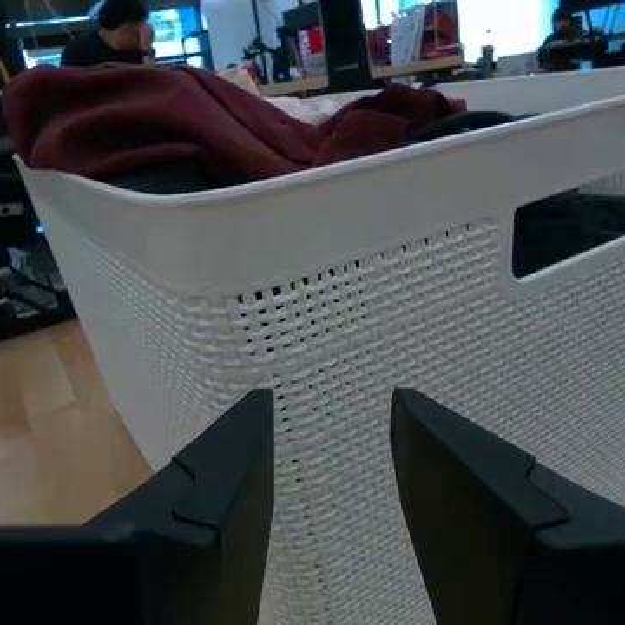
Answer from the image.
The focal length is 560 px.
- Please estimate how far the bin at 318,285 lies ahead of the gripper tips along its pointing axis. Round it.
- 5 centimeters
